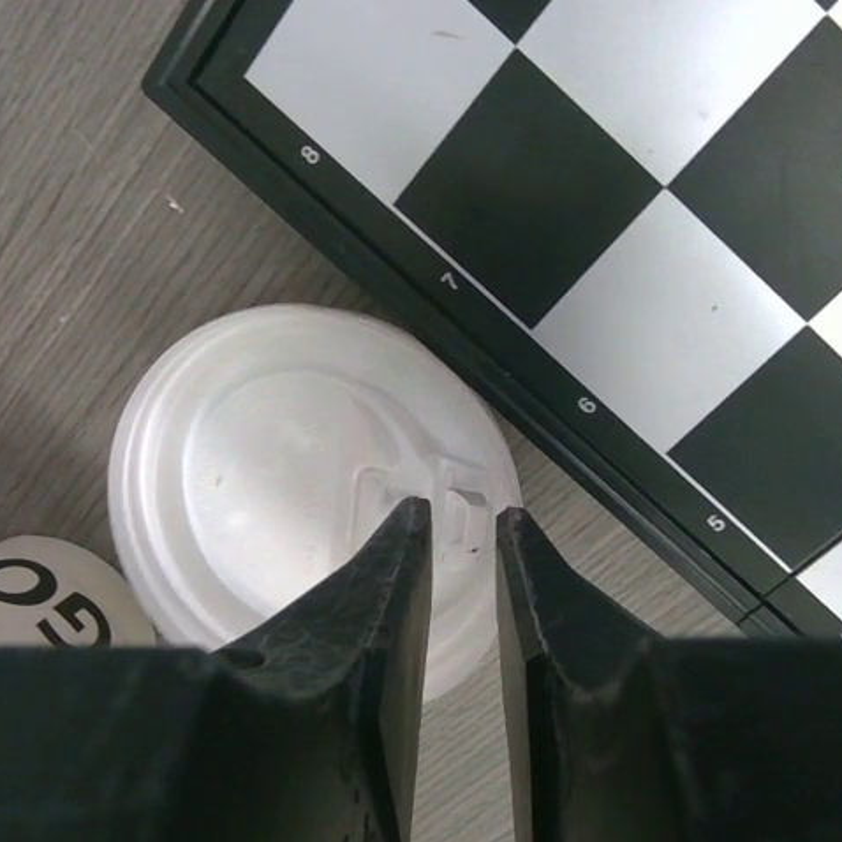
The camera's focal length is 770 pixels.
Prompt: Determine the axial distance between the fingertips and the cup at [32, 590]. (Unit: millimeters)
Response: 6

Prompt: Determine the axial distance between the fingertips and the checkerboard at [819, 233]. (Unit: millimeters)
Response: 28

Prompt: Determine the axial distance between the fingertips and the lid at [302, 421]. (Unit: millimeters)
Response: 26

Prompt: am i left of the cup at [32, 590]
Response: no

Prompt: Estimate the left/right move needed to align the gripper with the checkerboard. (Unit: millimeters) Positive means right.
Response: +62

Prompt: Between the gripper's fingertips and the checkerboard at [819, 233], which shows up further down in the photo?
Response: the gripper's fingertips

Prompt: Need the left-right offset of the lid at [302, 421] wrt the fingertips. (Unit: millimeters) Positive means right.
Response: -35

